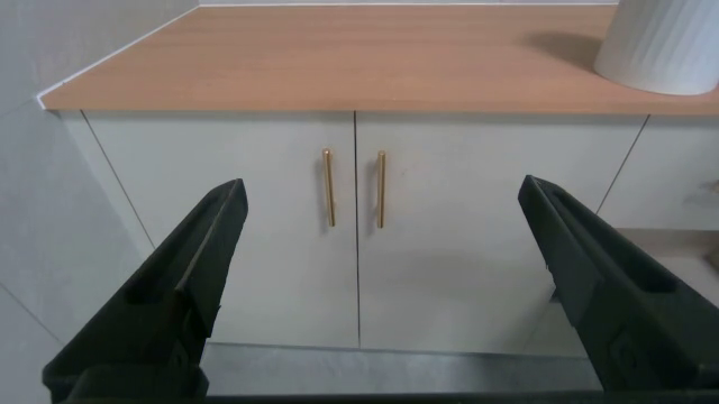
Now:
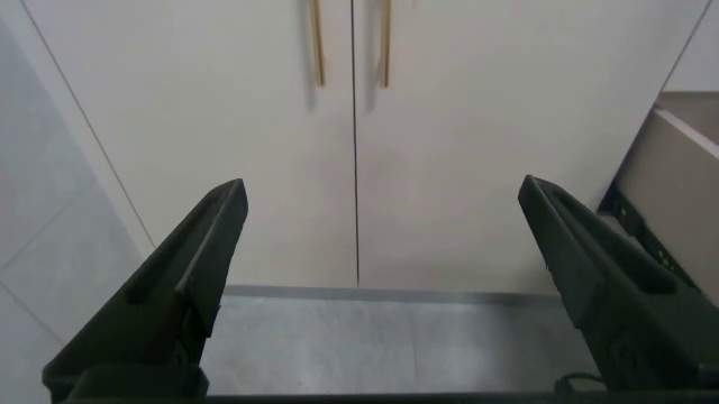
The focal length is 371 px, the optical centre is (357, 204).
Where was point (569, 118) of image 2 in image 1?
[523, 240]
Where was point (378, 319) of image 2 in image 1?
[376, 369]
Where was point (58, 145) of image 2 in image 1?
[126, 257]
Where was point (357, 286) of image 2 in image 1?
[358, 345]
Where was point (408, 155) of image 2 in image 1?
[399, 261]
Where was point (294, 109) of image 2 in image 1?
[310, 233]
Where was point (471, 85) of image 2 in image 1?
[446, 220]
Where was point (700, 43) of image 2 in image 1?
[615, 199]
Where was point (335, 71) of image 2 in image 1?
[342, 211]
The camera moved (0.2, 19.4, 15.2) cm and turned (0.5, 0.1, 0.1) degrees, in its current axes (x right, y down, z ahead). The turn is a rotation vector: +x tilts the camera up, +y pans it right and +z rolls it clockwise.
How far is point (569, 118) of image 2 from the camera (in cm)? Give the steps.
Match in image 1: (523, 240)
Lens distortion: small
Corrected for the turn = (523, 240) rotated by (-0.5, -0.1, -0.1) degrees = (522, 243)
Shift in y = 243 - 118 = 125 px
Pixels from centre = 243 - 204 = 39 px
Depth = (focal length * move down - pixels from centre * move ahead) / shift = (371 * 19.4 - 39 * 15.2) / 125 = (7197.4 - 592.8) / 125 = 6604.6 / 125 = 52.8 cm
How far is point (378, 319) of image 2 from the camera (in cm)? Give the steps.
Match in image 1: (376, 369)
Lens distortion: small
Corrected for the turn = (376, 369) rotated by (-0.5, -0.1, -0.1) degrees = (376, 373)
Shift in y = 373 - 319 = 54 px
Pixels from centre = 373 - 204 = 169 px
Depth = (focal length * move down - pixels from centre * move ahead) / shift = (371 * 19.4 - 169 * 15.2) / 54 = (7197.4 - 2568.8) / 54 = 4628.6 / 54 = 85.7 cm
